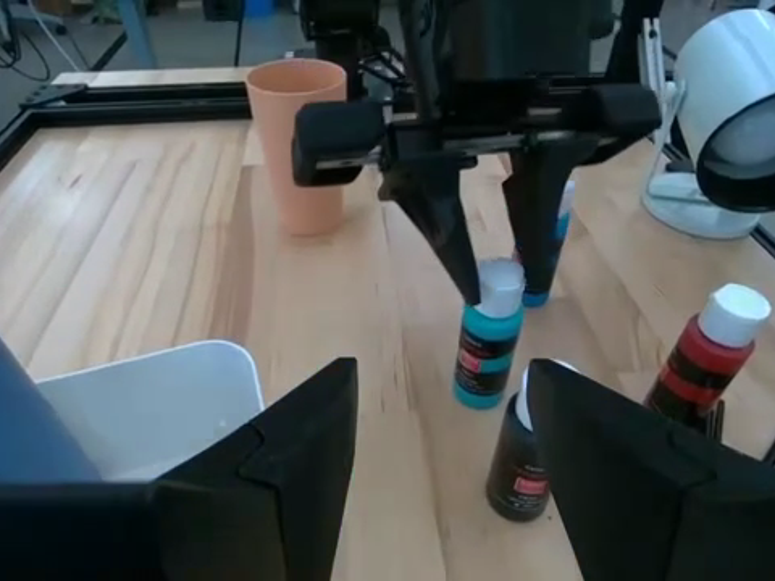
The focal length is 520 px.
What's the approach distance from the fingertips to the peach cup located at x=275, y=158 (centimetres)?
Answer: 32.9 centimetres
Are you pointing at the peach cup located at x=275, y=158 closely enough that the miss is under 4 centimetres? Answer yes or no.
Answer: no
